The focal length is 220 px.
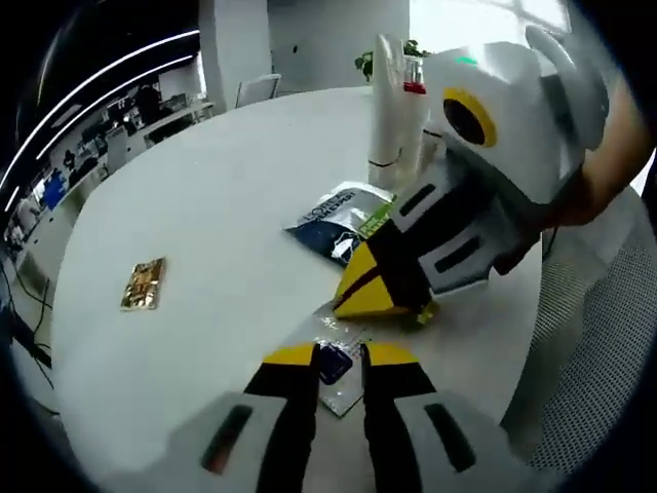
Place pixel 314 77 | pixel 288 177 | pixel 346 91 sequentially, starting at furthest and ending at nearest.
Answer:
1. pixel 314 77
2. pixel 346 91
3. pixel 288 177

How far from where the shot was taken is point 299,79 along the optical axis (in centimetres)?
252.5

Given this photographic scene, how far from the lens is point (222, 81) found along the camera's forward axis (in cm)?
175.8

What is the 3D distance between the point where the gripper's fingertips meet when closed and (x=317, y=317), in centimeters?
2.4

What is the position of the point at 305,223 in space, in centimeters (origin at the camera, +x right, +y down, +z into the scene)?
(-2.7, -2.2, 21.1)

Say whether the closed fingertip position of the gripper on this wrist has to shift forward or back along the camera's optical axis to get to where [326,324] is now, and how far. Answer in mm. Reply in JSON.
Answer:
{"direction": "forward", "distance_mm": 19}

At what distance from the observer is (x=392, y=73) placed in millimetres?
157

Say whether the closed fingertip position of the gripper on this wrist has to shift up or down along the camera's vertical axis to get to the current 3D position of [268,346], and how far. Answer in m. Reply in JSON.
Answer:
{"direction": "down", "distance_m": 0.019}

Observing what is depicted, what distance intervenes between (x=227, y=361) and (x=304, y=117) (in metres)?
0.60

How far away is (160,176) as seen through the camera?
0.35 metres

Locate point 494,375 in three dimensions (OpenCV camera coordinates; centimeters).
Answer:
(11.7, 9.4, 10.3)

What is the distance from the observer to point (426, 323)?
0.458 ft

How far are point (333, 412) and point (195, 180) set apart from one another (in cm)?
37.8

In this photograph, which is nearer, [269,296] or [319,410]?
[319,410]

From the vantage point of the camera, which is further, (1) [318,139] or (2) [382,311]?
(1) [318,139]

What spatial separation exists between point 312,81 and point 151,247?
3238 mm

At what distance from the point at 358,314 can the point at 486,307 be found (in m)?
0.11

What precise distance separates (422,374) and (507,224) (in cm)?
7.7

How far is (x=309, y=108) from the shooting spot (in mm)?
633

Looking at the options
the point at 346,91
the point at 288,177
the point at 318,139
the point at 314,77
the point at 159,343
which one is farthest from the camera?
the point at 314,77

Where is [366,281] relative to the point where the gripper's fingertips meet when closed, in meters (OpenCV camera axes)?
(0.024, -0.028, 0.010)

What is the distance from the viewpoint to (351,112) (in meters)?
0.56

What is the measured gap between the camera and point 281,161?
12.63 inches

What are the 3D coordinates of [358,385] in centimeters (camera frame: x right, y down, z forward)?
(1.6, 8.7, 11.3)

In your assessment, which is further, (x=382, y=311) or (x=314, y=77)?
(x=314, y=77)

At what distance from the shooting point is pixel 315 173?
0.29 m

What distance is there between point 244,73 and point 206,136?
2.39 metres
